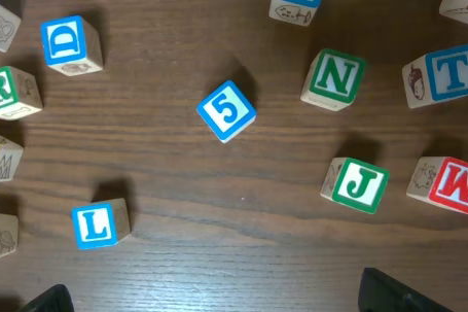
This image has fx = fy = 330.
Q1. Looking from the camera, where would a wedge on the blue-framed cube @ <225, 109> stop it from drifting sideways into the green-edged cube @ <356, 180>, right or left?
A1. right

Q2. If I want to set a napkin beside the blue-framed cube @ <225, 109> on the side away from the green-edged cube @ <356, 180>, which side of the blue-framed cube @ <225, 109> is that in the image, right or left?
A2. left

